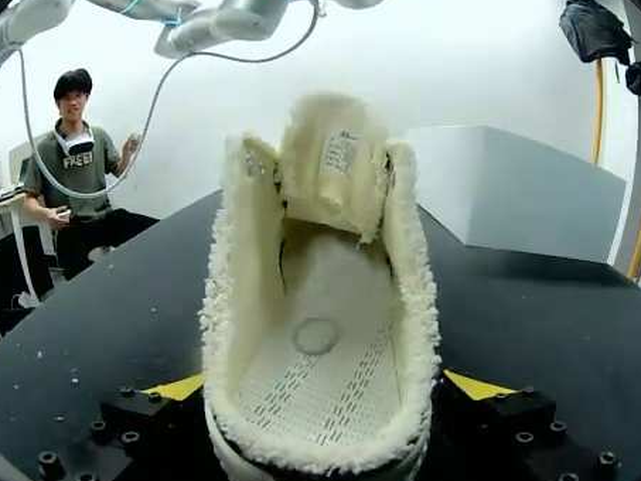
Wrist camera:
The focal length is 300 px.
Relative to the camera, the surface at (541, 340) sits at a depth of 0.149 meters.
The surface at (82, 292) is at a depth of 0.180 meters.
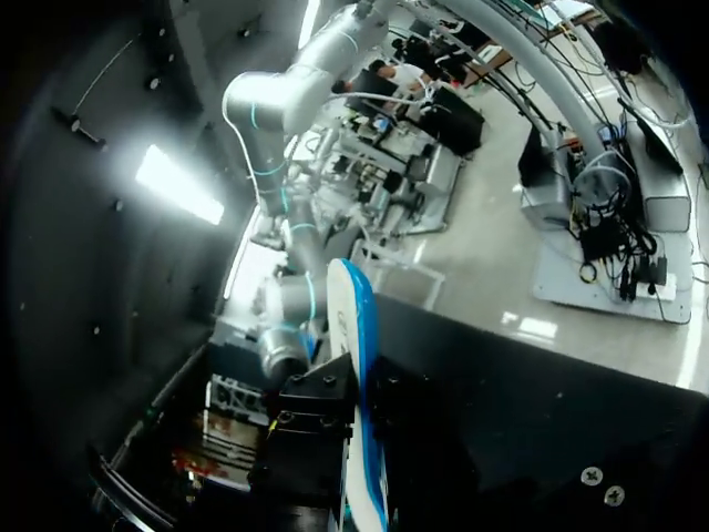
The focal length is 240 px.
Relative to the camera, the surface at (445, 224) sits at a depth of 1.788 meters.
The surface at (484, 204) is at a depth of 1.436 meters.
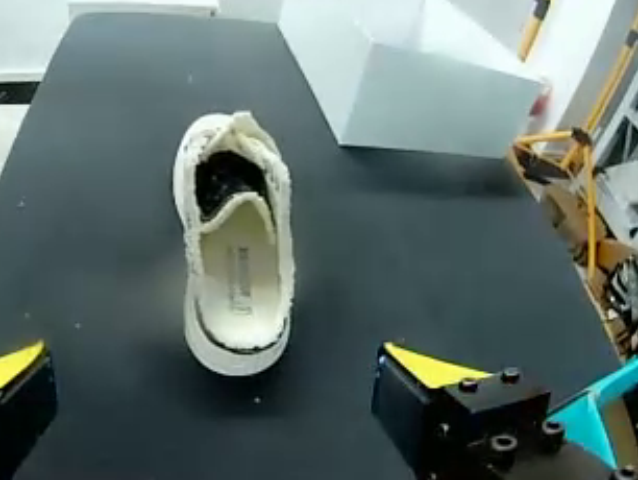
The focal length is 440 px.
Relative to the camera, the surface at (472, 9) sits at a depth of 1.697 meters.
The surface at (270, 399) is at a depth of 0.302 meters.
